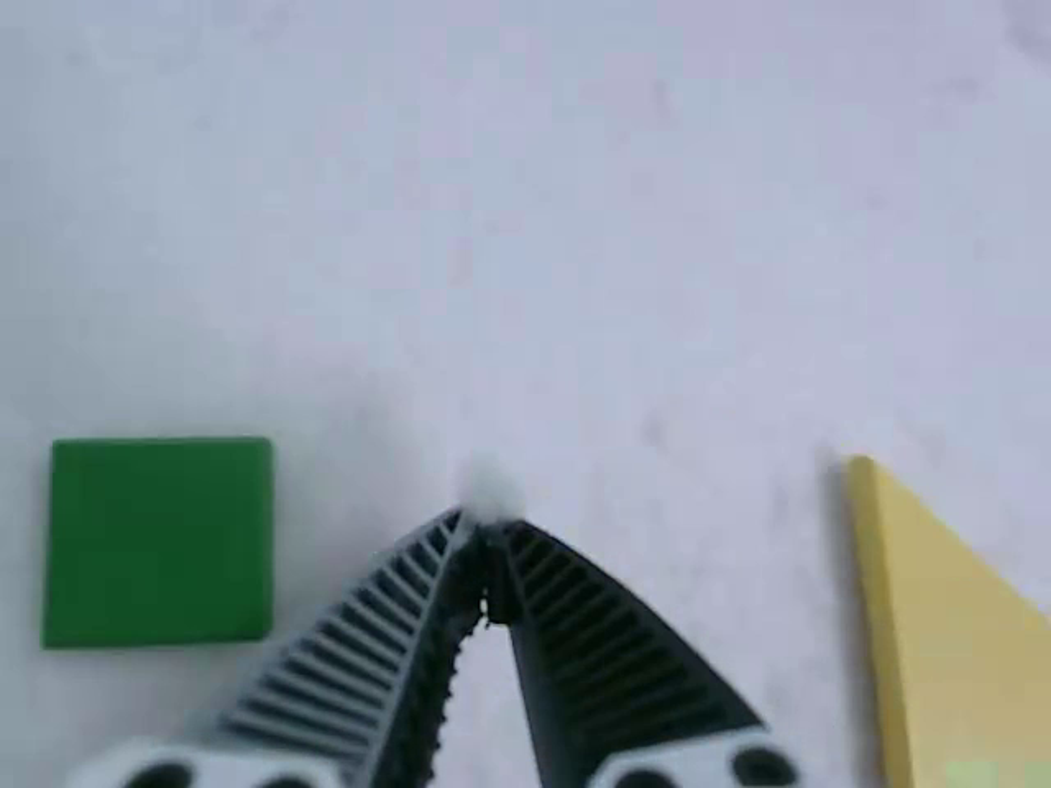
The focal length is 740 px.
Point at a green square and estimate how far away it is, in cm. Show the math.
Position in the image: (161, 539)
Edges: (157, 439), (157, 644)
Size in the image = 644 - 439 = 205 px
Actual size ~ 3.5 cm
Depth = focal length * actual size / size in the image = 740 * 3.5 / 205 = 12.6 cm
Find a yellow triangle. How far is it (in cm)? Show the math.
Position in the image: (945, 623)
Edges: (865, 633), (1038, 610)
Size in the image = sqrt((1038 - 865)**2 + (633 - 610)**2) = 175 px
Actual size ~ 3.4 cm
Depth = focal length * actual size / size in the image = 740 * 3.4 / 175 = 14.4 cm
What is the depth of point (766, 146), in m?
0.171
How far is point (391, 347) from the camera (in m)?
0.150
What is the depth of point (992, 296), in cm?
17.0
